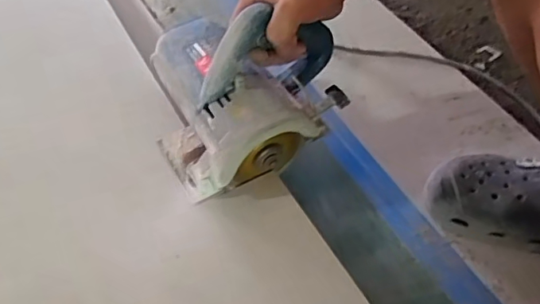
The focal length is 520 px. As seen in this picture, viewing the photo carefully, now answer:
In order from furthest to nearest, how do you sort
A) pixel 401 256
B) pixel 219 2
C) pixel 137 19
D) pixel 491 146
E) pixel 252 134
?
pixel 219 2 > pixel 137 19 > pixel 491 146 > pixel 401 256 > pixel 252 134

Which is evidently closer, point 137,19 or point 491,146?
point 491,146

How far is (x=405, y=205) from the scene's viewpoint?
62.2cm

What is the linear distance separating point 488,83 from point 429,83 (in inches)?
4.63

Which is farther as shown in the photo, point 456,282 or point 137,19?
point 137,19

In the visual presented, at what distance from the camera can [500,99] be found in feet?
2.606

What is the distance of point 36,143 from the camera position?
59.8 centimetres

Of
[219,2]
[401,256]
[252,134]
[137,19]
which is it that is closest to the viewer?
[252,134]

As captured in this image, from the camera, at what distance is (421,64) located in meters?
0.764

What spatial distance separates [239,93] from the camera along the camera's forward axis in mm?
512

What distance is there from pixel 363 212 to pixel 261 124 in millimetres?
194

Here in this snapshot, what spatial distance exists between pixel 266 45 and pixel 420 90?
12.65 inches

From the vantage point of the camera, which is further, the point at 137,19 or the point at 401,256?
the point at 137,19

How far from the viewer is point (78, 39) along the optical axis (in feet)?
2.276

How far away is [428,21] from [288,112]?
533mm

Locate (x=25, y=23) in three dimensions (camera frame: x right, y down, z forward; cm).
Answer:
(-34.1, -17.9, 70.9)

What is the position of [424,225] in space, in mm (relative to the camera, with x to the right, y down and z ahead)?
(177, 84, 601)

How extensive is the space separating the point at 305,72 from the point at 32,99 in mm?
334

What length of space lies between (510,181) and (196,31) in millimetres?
384

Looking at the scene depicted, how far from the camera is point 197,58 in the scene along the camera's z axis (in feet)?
1.803

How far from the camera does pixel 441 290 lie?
554 millimetres

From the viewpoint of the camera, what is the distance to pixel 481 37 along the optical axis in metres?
0.913

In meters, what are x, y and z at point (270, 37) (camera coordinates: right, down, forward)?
(0.001, -0.105, 0.471)
